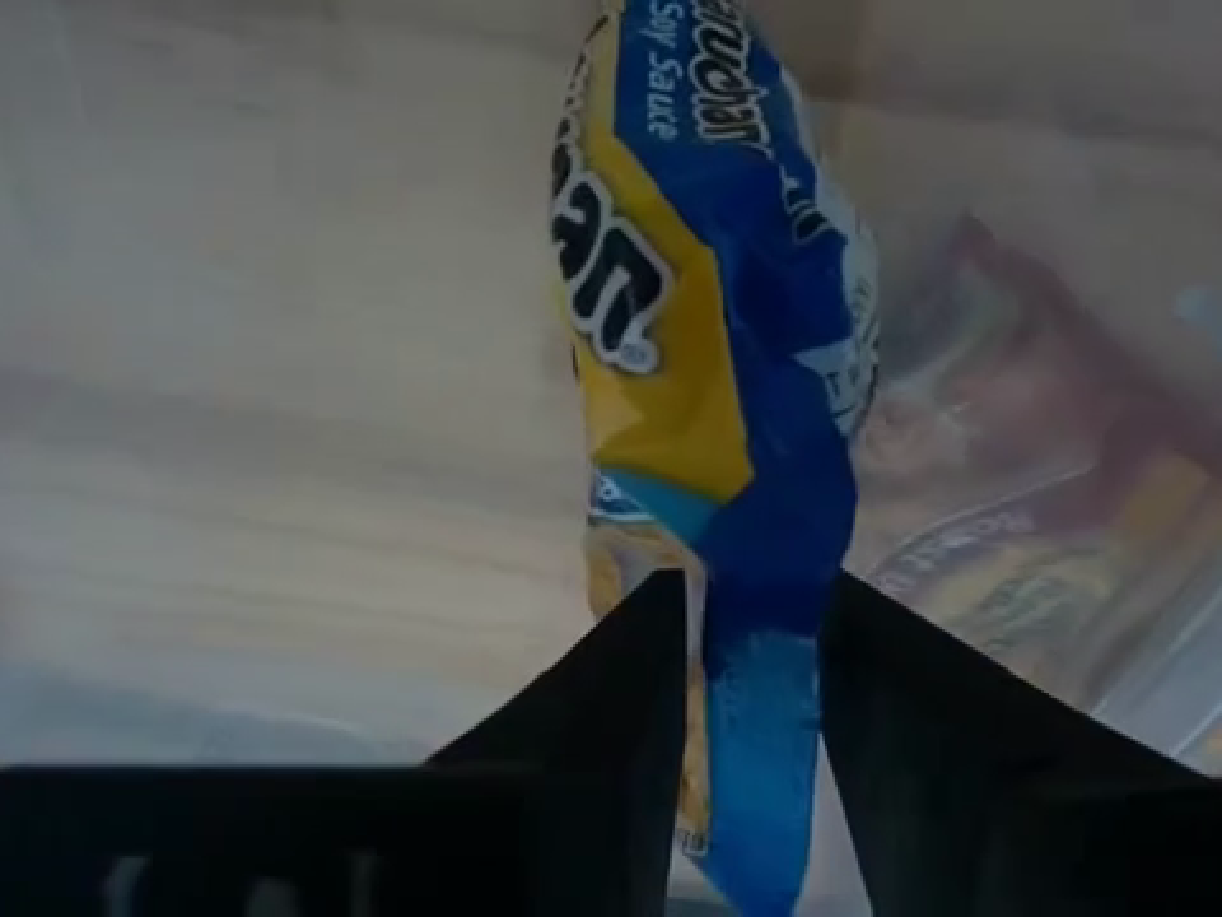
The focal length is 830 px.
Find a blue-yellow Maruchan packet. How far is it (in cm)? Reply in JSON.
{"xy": [714, 243], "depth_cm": 9.9}
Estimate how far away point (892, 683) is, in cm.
7.8
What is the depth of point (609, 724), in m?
0.066
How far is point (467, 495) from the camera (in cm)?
25.3
